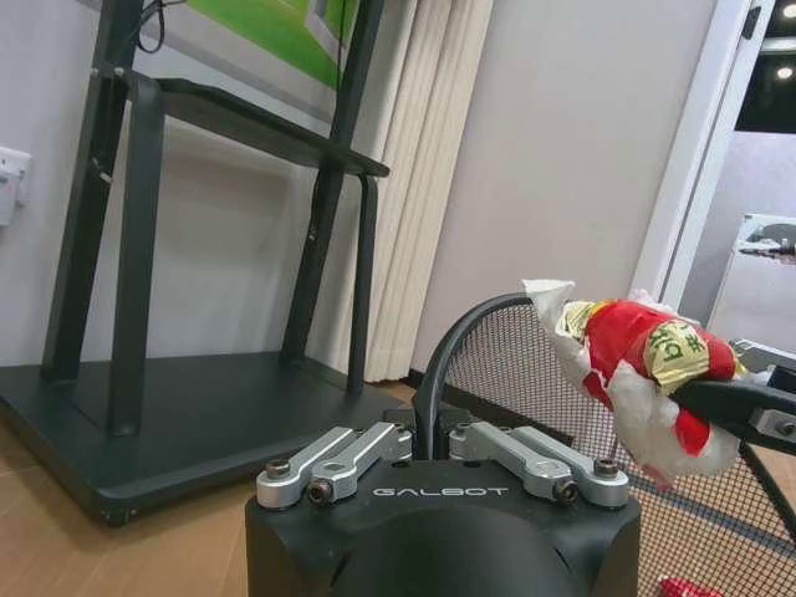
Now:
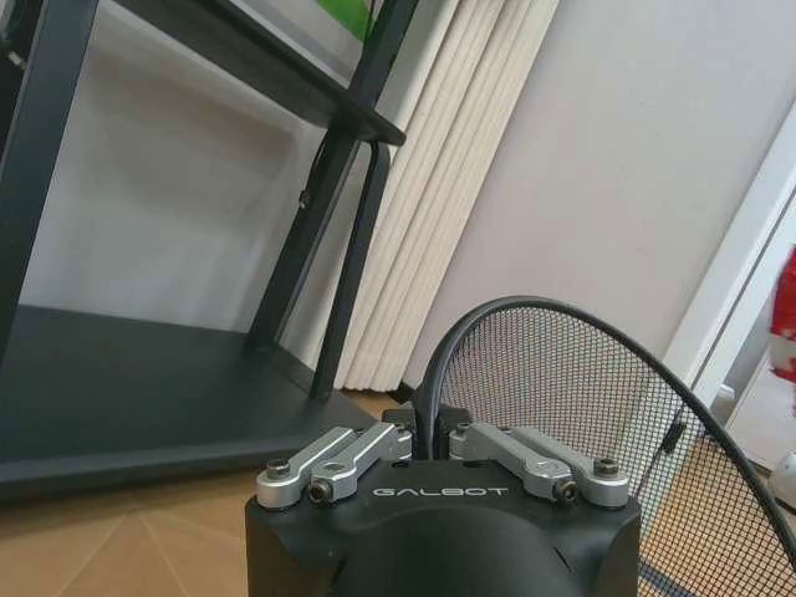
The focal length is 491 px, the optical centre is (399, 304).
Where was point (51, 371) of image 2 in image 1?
[158, 408]
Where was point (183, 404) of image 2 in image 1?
[259, 416]
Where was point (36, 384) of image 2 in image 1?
[156, 419]
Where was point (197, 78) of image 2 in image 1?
[208, 150]
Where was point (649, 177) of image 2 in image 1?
[589, 162]
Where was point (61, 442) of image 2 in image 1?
[196, 455]
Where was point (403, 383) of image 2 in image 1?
[412, 370]
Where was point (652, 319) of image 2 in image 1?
[610, 279]
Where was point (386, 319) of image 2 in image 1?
[390, 317]
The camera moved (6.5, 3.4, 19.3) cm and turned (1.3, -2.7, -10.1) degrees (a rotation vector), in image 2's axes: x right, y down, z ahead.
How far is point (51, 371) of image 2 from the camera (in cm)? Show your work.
Match in image 1: (158, 408)
Lens distortion: small
With the camera's turn undone = (158, 408) rotated by (-1.3, 2.7, 10.1) degrees = (170, 376)
Parallax in x = 170 − 51 = 119 px
Pixels from centre = 170 − 399 = -229 px
Depth = (focal length × move right − pixels from centre × move ahead) ÷ parallax = (491 × 6.5 − (-229) × 19.3) ÷ 119 = (3191.5 − (-4419.7)) ÷ 119 = 7611.2 ÷ 119 = 64.0 cm
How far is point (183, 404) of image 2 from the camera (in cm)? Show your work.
Match in image 1: (259, 416)
Lens distortion: small
With the camera's turn undone = (259, 416) rotated by (-1.3, 2.7, 10.1) degrees = (265, 402)
Parallax in x = 265 − 183 = 82 px
Pixels from centre = 265 − 399 = -134 px
Depth = (focal length × move right − pixels from centre × move ahead) ÷ parallax = (491 × 6.5 − (-134) × 19.3) ÷ 82 = (3191.5 − (-2586.2)) ÷ 82 = 5777.7 ÷ 82 = 70.5 cm
